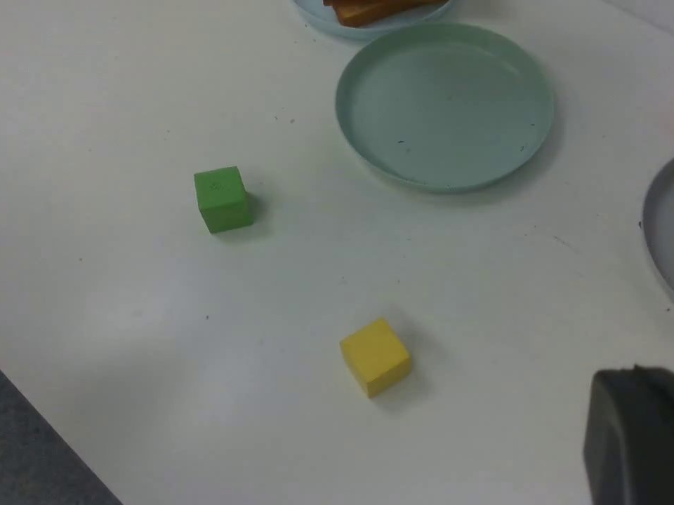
Point 270,248 or point 551,413, which one's closer?
The nearer one is point 551,413.
whats closer to the camera point 154,140 or point 454,254
The nearer one is point 454,254.
Calculate the distance from point 497,132 to point 154,140.
Roughly 30.0 cm.
Point 625,68 — depth?
Point 625,68 sits about 57.7 cm away.
For the log: distance between point 454,254 and point 551,413?
14.0 cm or so.
distance from camera to point 497,132?
Point 497,132 sits about 54.6 cm away.
How far away does point 437,32 sit from the point where this was shot?
Maybe 59.7 cm.
